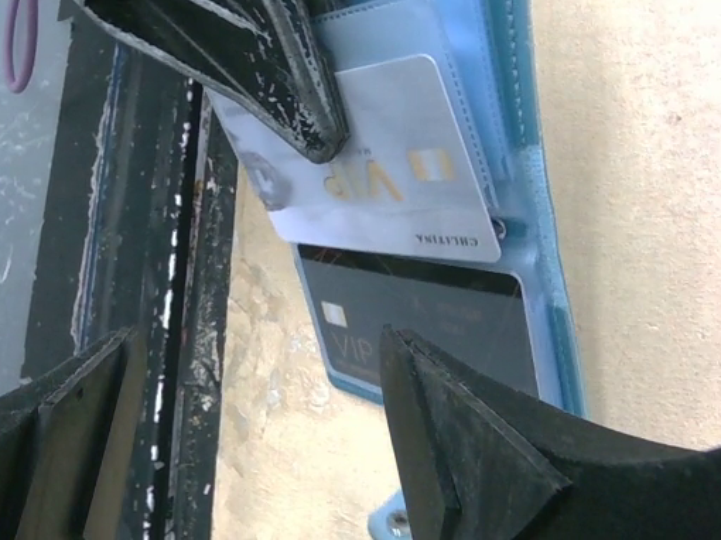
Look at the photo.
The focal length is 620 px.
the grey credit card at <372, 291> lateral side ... Right.
